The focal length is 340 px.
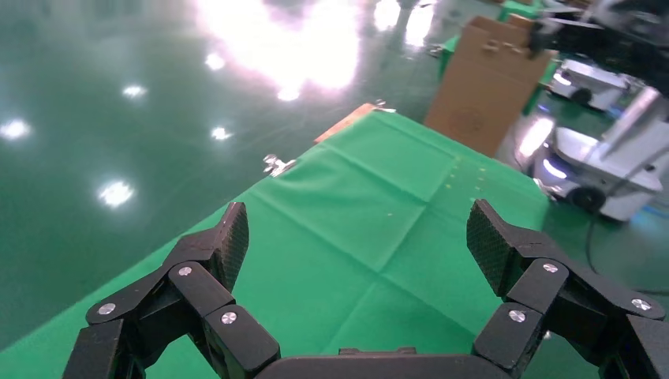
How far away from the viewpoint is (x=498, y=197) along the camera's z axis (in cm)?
95.9
